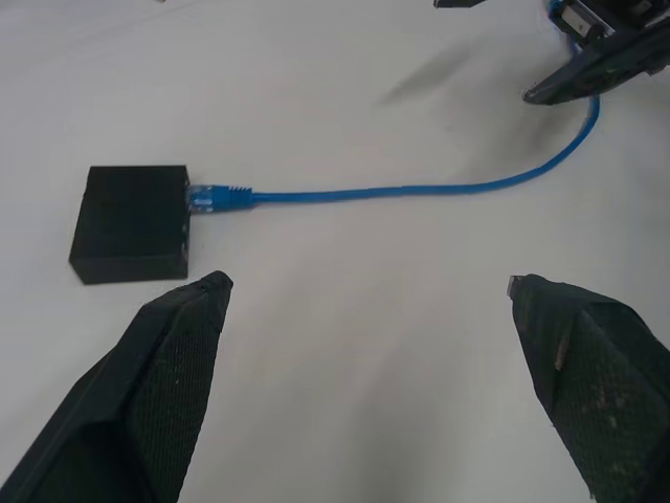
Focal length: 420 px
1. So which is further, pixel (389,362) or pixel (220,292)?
Pixel (389,362).
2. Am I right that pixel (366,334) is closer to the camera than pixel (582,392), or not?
No.
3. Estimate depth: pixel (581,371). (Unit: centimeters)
About 7.0 centimetres.
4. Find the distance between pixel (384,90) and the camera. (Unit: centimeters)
About 28.2 centimetres.
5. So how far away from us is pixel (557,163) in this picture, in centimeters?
About 25.9 centimetres.
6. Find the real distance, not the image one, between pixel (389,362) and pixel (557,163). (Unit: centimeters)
About 17.8 centimetres.
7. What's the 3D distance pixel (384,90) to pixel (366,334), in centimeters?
About 18.1 centimetres.
